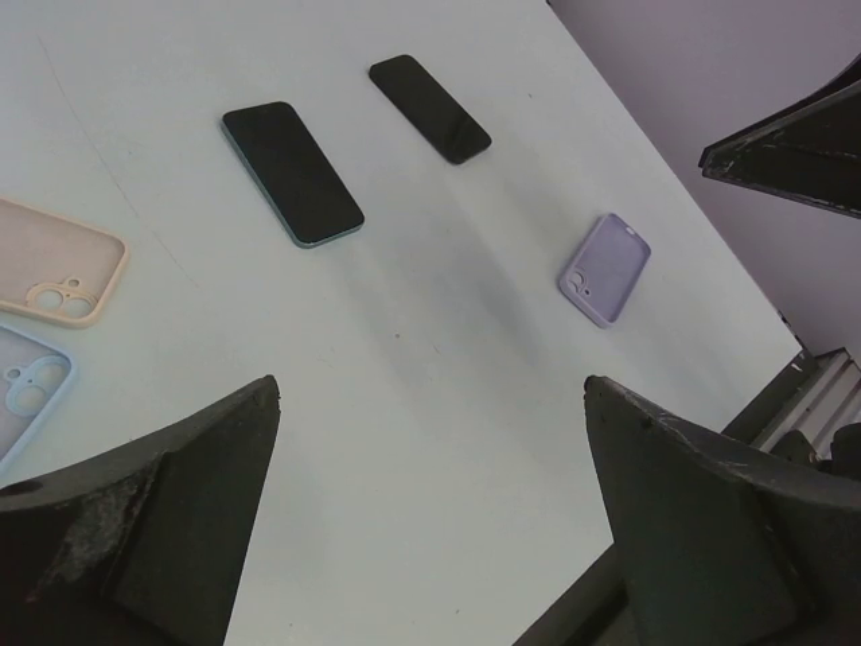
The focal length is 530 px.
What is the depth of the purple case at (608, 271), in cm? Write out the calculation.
Real span ≈ 7.9 cm
Opposite edges: (577, 250), (633, 288)
Span in pixels = sqrt((633 - 577)^2 + (288 - 250)^2) = 68 px
Distance = focal length * real span / span in pixels = 530 * 7.9 / 68 = 61.6 cm
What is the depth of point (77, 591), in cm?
6.7
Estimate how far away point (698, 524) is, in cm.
8.5
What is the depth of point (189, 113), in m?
0.460
